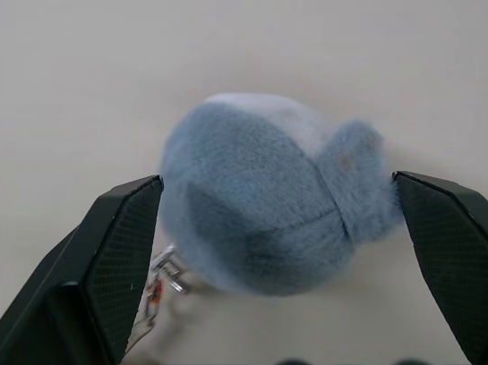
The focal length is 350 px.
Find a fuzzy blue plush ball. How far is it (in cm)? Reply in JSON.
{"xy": [263, 200], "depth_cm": 10.0}
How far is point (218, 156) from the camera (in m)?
0.105
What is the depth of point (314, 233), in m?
0.099
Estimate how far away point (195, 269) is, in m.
0.114
